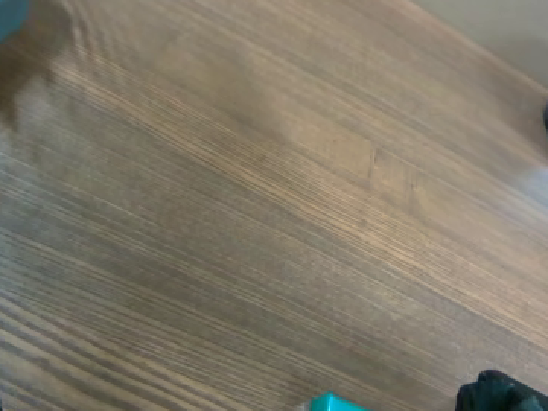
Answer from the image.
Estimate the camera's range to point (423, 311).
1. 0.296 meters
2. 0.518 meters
1
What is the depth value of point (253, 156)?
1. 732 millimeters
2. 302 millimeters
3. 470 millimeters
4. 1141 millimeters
2
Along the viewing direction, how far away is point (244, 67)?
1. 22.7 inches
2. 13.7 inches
2
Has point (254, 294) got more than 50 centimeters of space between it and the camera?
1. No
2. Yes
1
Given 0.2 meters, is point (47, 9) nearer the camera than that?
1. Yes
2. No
2
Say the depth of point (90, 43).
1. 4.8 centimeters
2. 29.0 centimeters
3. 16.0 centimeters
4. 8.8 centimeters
2
